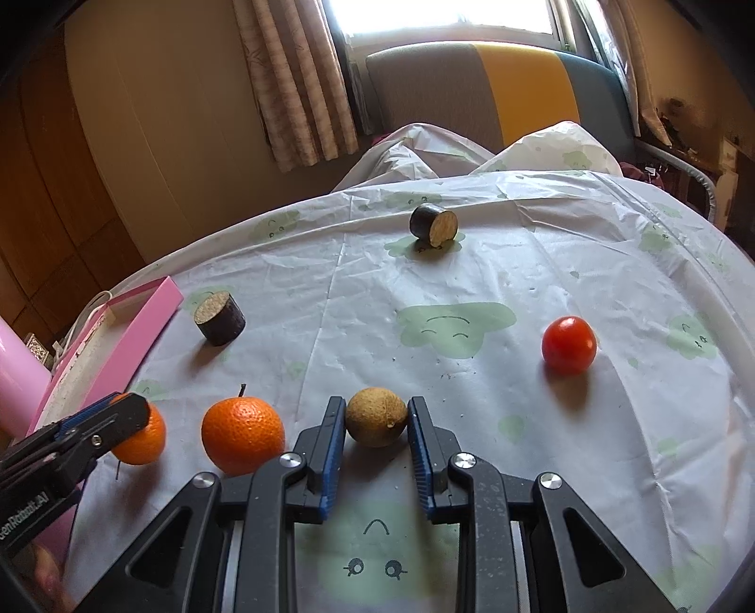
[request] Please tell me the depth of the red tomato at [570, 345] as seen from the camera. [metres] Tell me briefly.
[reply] The red tomato at [570, 345] sits 0.111 metres from the camera.
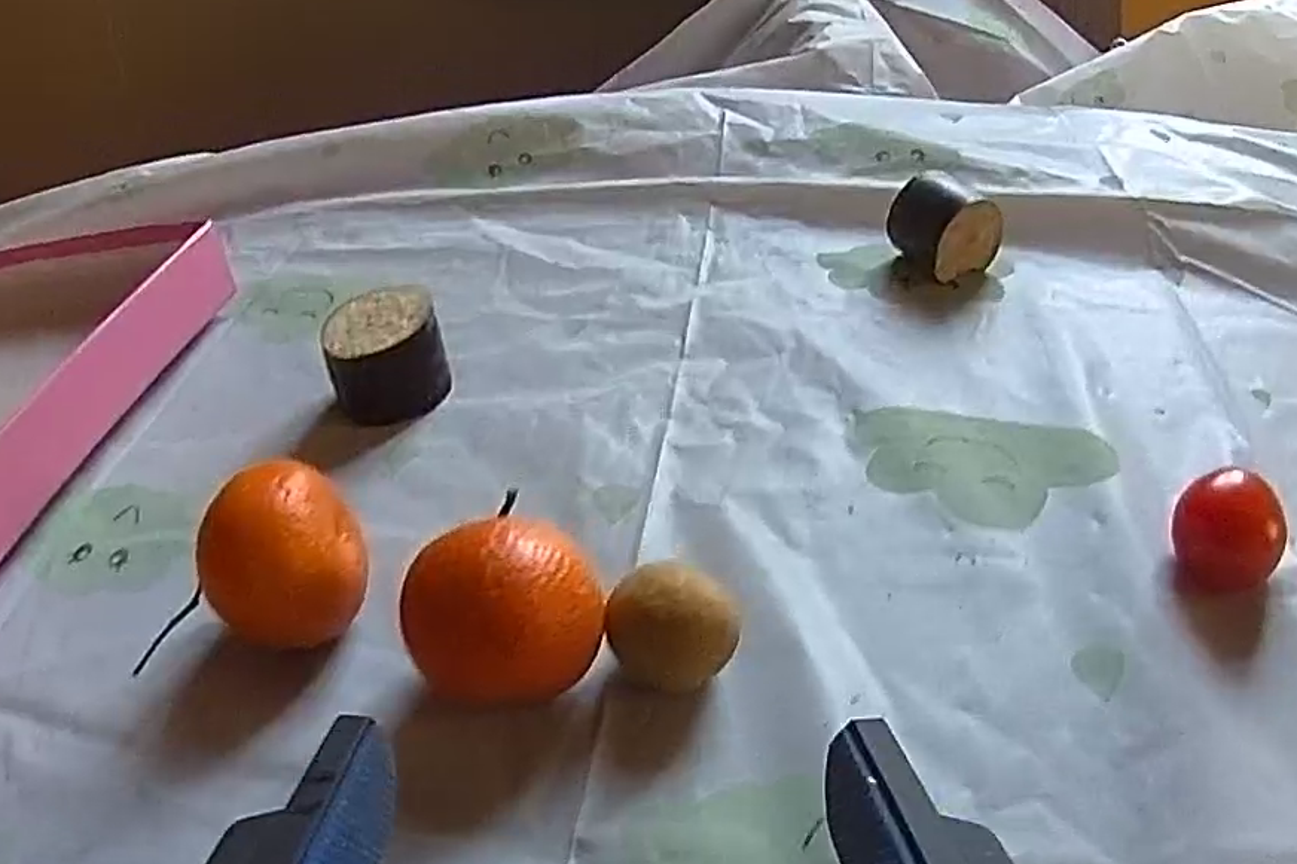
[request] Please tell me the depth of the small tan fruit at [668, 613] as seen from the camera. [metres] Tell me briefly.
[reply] The small tan fruit at [668, 613] sits 0.167 metres from the camera.
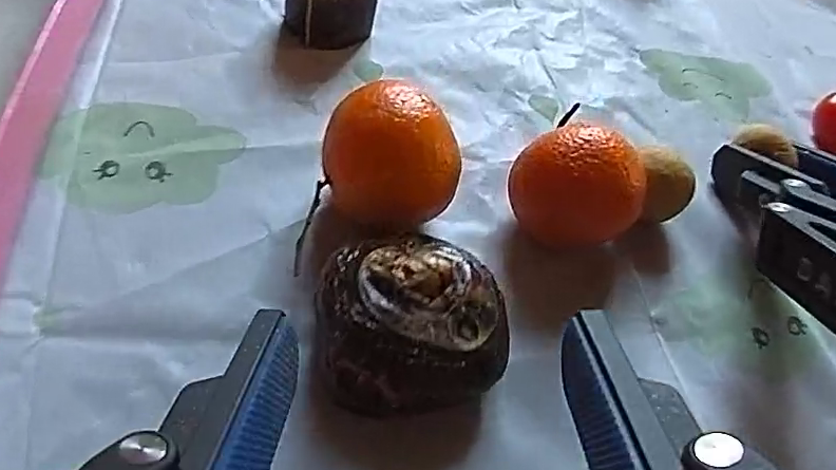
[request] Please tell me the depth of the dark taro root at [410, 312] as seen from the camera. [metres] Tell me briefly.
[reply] The dark taro root at [410, 312] sits 0.139 metres from the camera.
